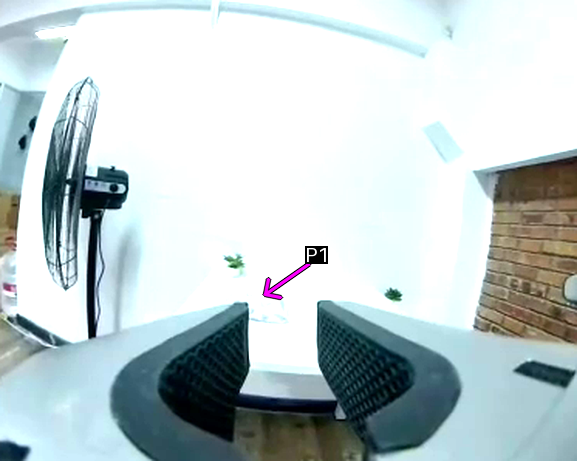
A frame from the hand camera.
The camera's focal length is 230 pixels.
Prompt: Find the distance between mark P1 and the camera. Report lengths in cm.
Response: 70.3

